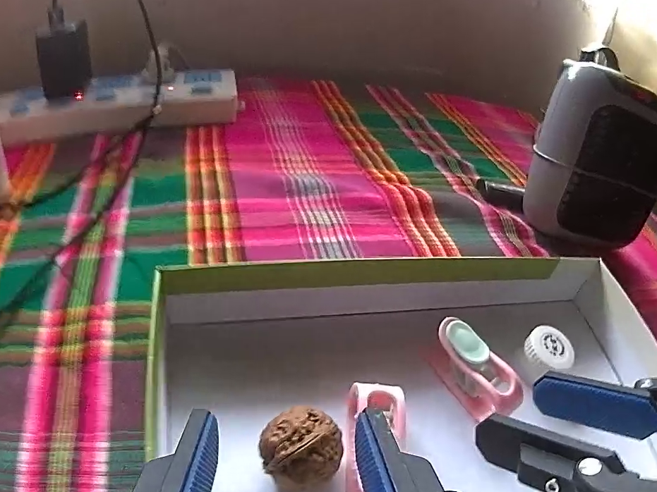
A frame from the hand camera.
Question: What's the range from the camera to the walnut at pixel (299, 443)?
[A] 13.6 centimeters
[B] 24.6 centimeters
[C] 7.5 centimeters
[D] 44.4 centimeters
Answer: [A]

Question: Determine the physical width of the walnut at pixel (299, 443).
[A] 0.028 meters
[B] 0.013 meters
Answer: [A]

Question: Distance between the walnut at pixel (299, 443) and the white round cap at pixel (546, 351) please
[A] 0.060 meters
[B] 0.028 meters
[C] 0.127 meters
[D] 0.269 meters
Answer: [C]

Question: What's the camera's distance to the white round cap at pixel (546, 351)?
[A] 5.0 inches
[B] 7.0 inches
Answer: [B]

